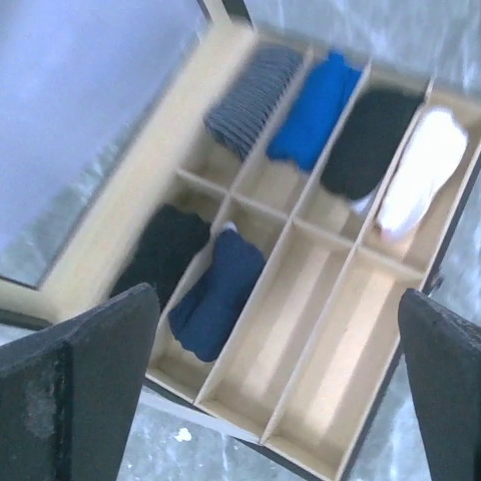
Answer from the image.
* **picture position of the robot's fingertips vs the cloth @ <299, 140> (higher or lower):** lower
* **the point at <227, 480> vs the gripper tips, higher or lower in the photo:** lower
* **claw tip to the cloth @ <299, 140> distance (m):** 0.25
